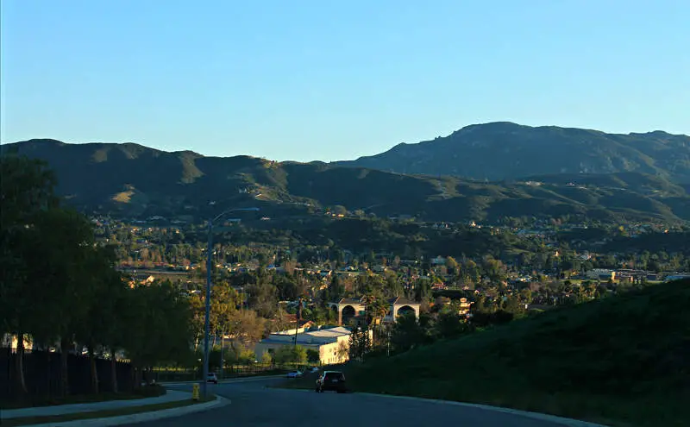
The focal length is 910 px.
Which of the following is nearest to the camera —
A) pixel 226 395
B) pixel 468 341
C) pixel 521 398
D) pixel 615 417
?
pixel 615 417

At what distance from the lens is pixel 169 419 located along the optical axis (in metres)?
29.2

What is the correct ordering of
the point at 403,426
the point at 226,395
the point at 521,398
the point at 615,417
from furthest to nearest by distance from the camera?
the point at 226,395 > the point at 521,398 > the point at 615,417 > the point at 403,426

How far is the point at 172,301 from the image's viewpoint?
61.3 m

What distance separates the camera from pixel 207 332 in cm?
4516

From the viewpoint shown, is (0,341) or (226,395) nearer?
(0,341)

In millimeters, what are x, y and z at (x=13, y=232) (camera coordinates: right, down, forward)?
(-10465, 599, 28797)

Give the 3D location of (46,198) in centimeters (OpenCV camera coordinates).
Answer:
(-994, -49, 3036)

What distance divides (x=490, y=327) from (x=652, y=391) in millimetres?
36165

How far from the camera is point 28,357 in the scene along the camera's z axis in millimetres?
37062

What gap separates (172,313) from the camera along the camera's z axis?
196ft

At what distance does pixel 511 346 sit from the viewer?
191 ft

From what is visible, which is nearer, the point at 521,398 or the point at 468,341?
the point at 521,398

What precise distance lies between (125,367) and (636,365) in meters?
29.8

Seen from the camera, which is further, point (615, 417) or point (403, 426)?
point (615, 417)

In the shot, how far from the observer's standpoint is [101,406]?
3312 cm

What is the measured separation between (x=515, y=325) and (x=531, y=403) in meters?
28.7

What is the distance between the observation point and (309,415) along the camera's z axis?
104ft

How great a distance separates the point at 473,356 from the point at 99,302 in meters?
26.7

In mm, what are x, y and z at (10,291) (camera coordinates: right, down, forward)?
(-10621, 2467, 29000)

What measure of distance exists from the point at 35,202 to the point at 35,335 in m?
5.22

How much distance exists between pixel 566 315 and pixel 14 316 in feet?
139

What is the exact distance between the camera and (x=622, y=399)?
133ft
